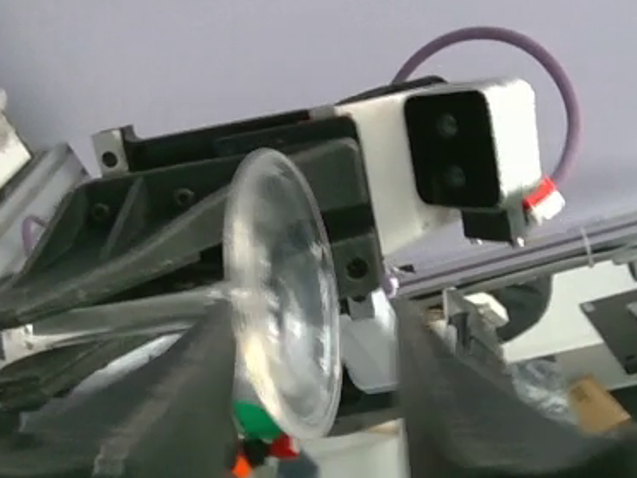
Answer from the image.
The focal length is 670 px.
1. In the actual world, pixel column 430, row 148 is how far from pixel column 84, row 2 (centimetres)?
about 53.5 cm
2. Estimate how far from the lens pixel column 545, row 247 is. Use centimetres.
about 73.7 cm
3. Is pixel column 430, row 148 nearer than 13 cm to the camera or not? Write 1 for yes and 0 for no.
0
